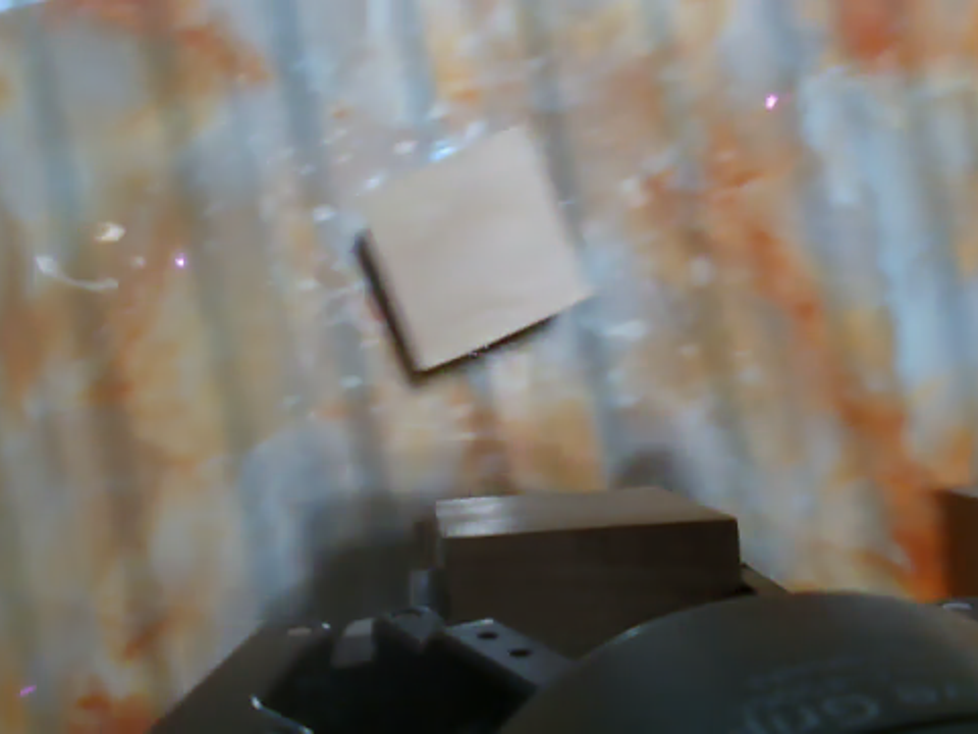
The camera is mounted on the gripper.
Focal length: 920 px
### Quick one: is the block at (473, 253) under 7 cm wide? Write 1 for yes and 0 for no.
1

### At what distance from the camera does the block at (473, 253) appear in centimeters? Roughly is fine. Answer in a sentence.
In camera coordinates, the block at (473, 253) has a depth of 28 cm.

